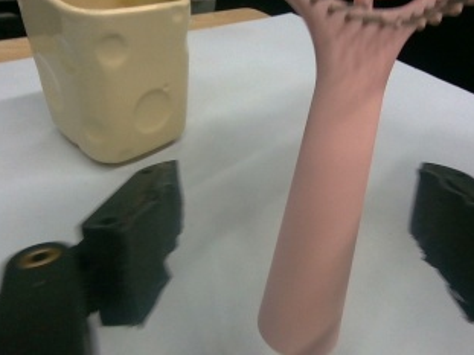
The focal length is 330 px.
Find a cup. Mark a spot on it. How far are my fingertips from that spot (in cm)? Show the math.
Where the fingertips would meet: at (295, 194), depth ~ 11.4 cm
Cup: at (105, 34), depth ~ 17.7 cm
Forward = object depth - fingertip depth = 17.7 - 11.4 = 6.3 cm
Right of the fingertips ~ -9.6 cm
Down from the fingertips ~ -8.2 cm
Distance = sqrt(forward**2 + right**2 + down**2) = sqrt(6.3**2 + (-9.6)**2 + (-8.2)**2) = 14.1 cm
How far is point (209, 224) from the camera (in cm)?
22.0
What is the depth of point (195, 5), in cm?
227.9
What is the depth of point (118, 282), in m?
0.067
